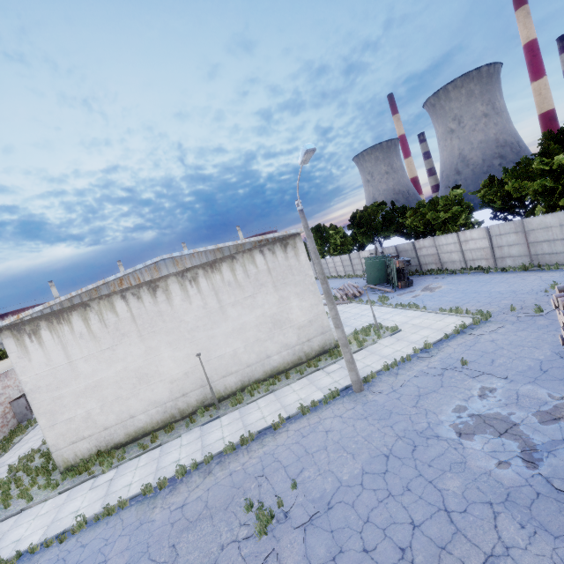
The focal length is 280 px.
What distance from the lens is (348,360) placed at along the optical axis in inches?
496

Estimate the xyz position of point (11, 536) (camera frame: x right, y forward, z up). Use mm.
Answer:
(-10536, 11000, -9917)

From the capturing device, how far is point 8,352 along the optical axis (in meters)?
13.7

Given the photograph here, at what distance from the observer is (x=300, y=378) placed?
1597 centimetres

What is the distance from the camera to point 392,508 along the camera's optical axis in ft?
23.5

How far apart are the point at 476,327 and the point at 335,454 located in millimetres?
10696

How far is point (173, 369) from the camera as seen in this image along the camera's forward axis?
15.8m

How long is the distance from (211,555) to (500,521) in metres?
7.07

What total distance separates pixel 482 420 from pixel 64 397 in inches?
718

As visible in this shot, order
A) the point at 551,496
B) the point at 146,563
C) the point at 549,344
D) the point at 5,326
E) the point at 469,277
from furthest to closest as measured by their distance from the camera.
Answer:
1. the point at 469,277
2. the point at 5,326
3. the point at 549,344
4. the point at 146,563
5. the point at 551,496

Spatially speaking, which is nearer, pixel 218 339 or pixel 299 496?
pixel 299 496

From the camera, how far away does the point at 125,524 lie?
9.62 metres

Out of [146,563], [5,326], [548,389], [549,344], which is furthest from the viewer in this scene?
[5,326]

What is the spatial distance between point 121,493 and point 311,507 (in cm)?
837

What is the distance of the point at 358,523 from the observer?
23.3 feet

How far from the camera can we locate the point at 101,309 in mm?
14812

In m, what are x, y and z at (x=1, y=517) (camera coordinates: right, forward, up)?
(-12.39, 12.45, -10.41)

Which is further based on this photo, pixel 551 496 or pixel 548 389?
pixel 548 389

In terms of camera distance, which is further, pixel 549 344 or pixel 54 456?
pixel 54 456

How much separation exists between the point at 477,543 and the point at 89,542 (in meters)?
11.5

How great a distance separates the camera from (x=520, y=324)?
1387cm

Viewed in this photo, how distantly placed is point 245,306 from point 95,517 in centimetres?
1078

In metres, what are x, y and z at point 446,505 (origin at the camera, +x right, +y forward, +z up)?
(3.97, 6.80, -5.39)
